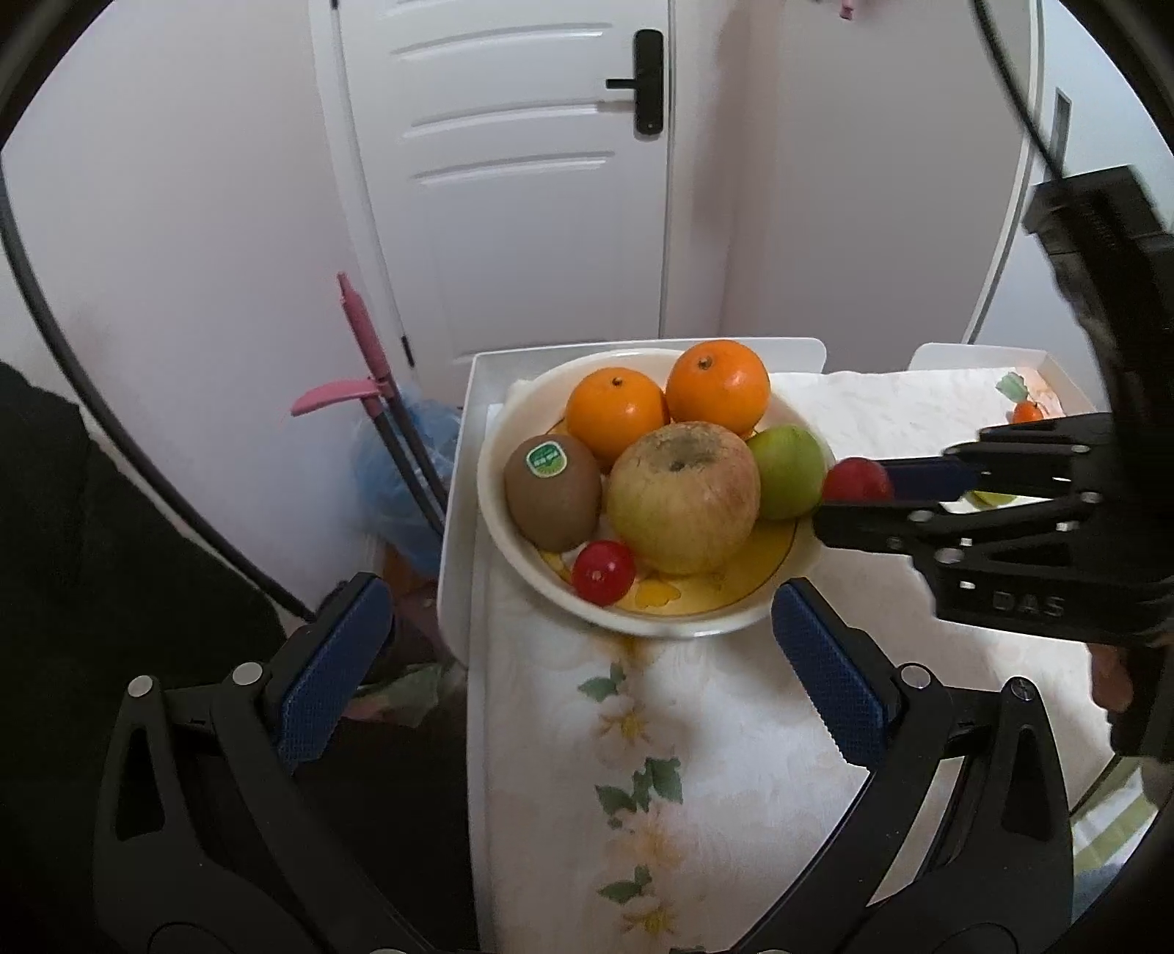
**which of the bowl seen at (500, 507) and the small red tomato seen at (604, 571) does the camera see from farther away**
The bowl.

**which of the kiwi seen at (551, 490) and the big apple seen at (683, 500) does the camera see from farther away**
The kiwi.

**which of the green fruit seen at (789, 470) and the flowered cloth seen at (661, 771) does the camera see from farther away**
The green fruit.

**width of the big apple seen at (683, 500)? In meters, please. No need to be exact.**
0.07 m.

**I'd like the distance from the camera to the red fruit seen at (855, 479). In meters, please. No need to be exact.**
0.15 m.

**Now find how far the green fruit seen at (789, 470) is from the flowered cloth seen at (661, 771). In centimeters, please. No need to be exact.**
15 cm.

